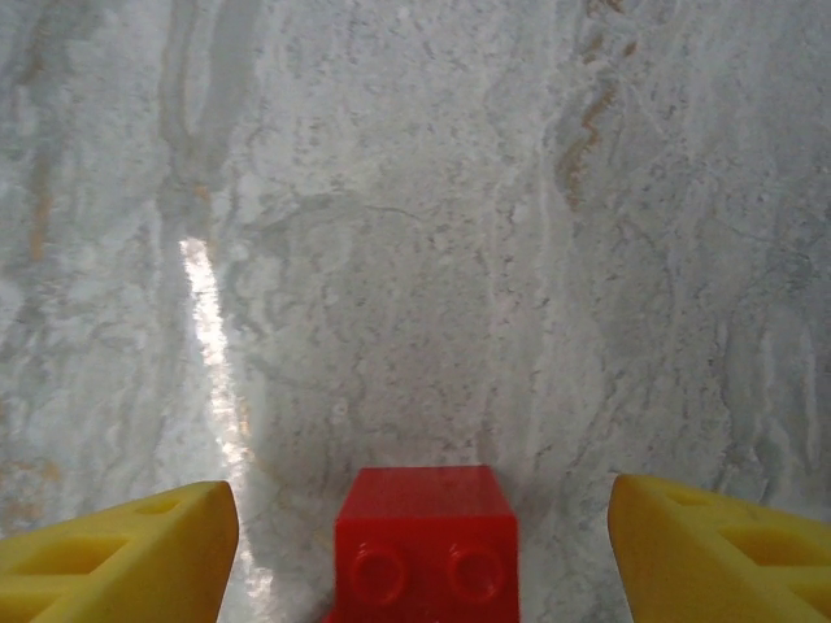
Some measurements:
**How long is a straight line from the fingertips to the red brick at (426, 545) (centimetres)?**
0.9 centimetres

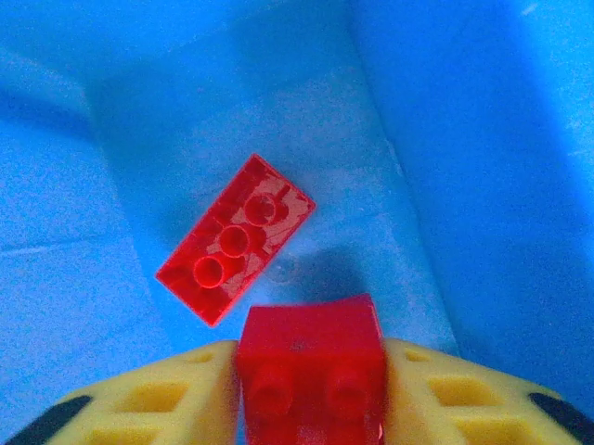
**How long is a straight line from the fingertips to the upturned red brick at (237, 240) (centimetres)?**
5.9 centimetres

